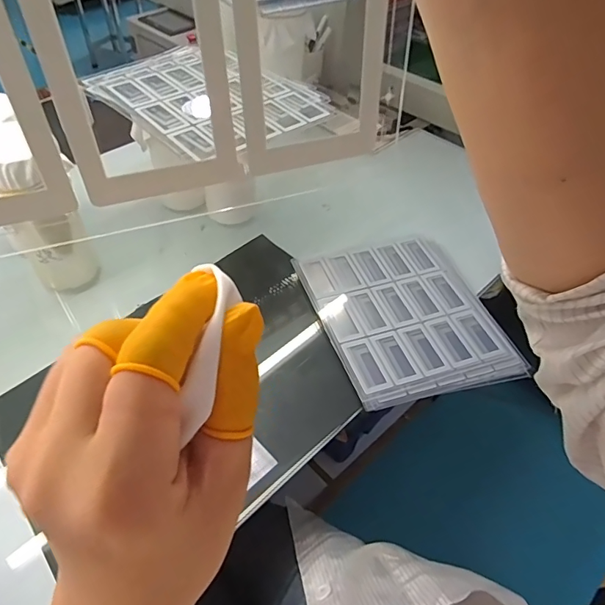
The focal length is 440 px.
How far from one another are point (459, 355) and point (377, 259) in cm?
20.6

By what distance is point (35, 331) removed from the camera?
839 mm

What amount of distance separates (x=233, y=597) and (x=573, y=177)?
2.046 feet

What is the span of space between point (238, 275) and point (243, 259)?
0.115 feet

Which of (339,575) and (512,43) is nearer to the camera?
(512,43)

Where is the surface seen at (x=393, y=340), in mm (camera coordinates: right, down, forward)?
(126, 53, 623)

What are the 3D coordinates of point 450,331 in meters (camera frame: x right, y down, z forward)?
(0.210, 0.041, 0.641)

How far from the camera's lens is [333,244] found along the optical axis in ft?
2.936

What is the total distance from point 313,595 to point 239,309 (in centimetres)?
45.4

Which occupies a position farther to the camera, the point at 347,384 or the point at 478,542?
the point at 478,542

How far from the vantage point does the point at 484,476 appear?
2.941 feet

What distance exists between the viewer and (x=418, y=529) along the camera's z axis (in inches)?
35.35

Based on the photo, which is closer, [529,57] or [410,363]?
[529,57]

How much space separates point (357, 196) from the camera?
0.859m

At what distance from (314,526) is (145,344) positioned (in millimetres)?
574

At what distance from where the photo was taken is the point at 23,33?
0.328m

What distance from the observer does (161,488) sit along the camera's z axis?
0.391 feet

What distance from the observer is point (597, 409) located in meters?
0.227

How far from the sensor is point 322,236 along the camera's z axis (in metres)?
0.883

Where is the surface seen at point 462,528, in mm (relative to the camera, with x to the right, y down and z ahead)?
(310, 438, 861)

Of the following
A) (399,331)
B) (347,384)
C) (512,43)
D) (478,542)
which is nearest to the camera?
(512,43)

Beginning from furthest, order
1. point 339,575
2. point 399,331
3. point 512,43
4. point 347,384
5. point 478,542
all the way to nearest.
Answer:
1. point 478,542
2. point 399,331
3. point 347,384
4. point 339,575
5. point 512,43

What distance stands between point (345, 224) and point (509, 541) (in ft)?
2.161
